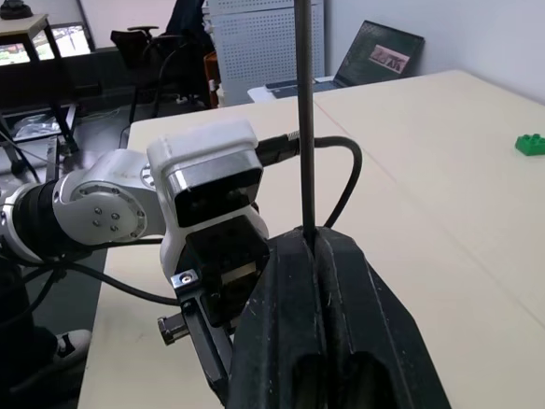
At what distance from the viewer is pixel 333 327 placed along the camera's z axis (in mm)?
66

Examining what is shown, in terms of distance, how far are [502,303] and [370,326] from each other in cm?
33.6

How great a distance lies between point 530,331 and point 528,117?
0.465m

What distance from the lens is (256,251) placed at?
18.4cm

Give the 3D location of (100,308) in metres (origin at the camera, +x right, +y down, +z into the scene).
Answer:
(-0.171, 0.104, 0.361)

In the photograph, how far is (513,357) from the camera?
0.944 feet

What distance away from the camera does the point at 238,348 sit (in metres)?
0.061

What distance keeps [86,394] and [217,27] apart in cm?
134.8

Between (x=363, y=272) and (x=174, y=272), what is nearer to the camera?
(x=363, y=272)

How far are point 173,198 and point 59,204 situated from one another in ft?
0.448

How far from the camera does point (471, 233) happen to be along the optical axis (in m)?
0.405

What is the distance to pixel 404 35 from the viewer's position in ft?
3.196

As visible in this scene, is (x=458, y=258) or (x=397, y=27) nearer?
(x=458, y=258)

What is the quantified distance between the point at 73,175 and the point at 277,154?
0.161 m

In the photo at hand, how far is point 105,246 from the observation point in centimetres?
27.3

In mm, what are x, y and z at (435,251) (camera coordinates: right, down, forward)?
(173, 50, 389)

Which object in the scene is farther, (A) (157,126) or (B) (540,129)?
(A) (157,126)

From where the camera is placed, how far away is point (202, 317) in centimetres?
17.2

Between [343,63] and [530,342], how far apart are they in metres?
1.059

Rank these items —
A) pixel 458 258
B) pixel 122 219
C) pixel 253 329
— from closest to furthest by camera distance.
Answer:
1. pixel 253 329
2. pixel 122 219
3. pixel 458 258

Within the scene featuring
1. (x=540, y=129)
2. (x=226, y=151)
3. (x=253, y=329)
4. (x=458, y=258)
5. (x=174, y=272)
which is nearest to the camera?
(x=253, y=329)

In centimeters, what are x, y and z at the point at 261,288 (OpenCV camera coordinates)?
(-0.2, 1.7, 7.2)

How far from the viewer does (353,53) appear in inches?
45.50
